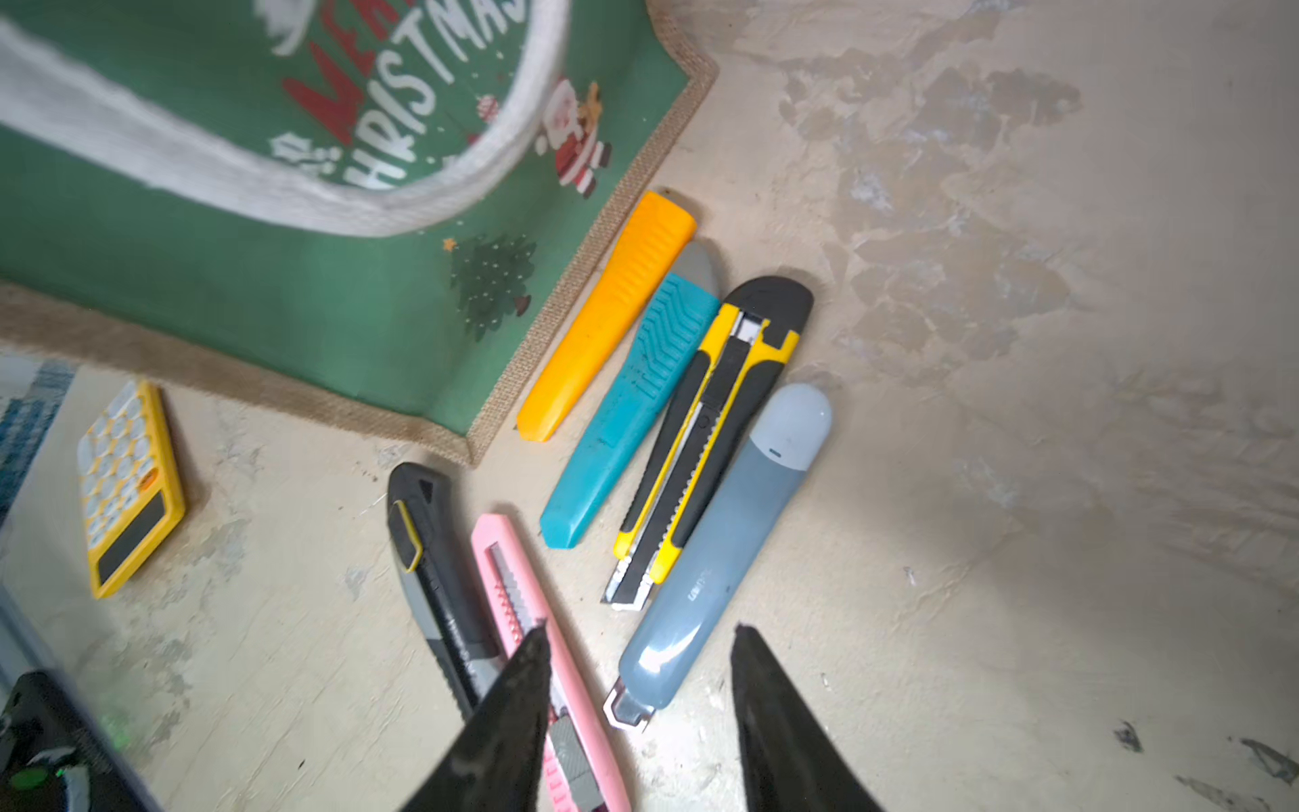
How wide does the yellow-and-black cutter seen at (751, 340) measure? 3.4 cm
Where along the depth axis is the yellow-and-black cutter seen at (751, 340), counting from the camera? 21.0 cm
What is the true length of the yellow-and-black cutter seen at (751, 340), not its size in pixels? 16.8 cm
